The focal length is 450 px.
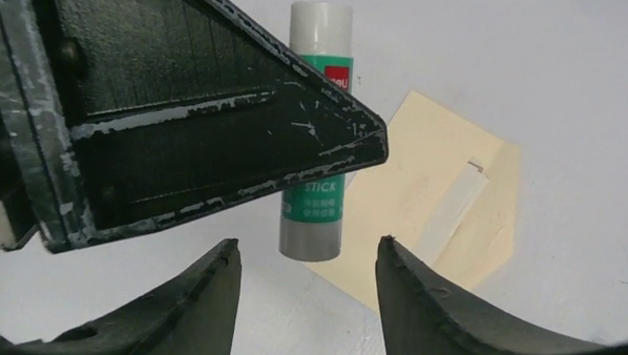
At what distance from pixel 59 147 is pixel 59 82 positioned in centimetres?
1.3

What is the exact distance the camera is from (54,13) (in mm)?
91

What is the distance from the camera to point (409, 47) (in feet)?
1.681

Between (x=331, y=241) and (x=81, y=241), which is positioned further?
(x=331, y=241)

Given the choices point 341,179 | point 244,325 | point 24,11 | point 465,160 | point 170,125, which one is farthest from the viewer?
point 465,160

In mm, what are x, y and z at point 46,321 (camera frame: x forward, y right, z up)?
(430, -259, -140)

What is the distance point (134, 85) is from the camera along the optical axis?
10.1cm

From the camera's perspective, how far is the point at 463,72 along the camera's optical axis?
501 mm

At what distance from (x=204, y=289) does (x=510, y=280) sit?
1.325 feet

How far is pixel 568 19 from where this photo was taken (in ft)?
1.698

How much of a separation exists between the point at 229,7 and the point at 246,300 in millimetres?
368

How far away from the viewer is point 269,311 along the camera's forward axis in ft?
1.406

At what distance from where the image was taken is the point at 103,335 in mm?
71

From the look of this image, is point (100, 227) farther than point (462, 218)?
No

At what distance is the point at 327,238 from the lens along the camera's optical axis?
0.451 feet

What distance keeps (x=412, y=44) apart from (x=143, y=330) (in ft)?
1.616

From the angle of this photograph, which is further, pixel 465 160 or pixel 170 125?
pixel 465 160

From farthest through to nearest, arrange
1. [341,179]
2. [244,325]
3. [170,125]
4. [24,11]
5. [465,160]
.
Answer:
[465,160] > [244,325] > [341,179] > [170,125] > [24,11]

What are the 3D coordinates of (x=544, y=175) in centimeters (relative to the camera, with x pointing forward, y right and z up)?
(46.3, 23.6, 0.1)

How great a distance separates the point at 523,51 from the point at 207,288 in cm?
50.8

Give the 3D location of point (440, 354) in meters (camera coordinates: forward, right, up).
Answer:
(0.074, 0.021, -0.029)

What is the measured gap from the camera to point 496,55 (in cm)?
50.7
